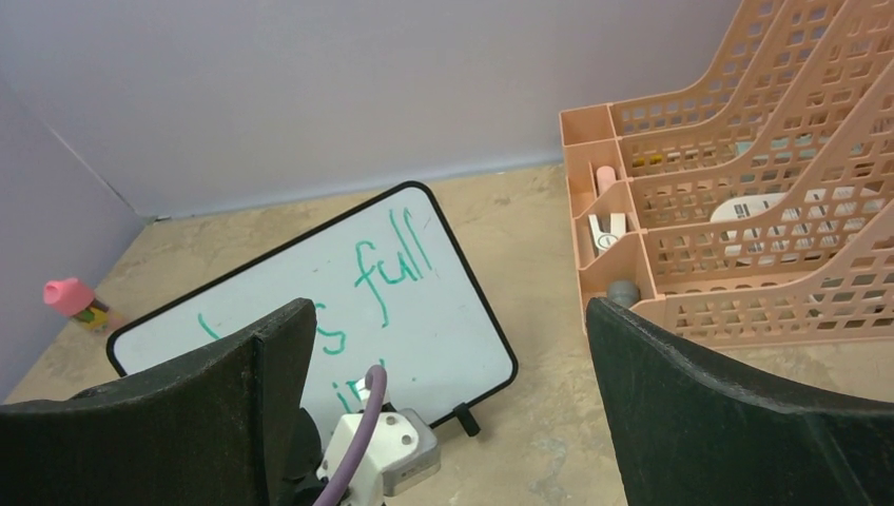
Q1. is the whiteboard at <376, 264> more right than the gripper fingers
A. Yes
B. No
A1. B.

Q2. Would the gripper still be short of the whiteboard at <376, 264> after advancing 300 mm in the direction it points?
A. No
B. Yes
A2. A.

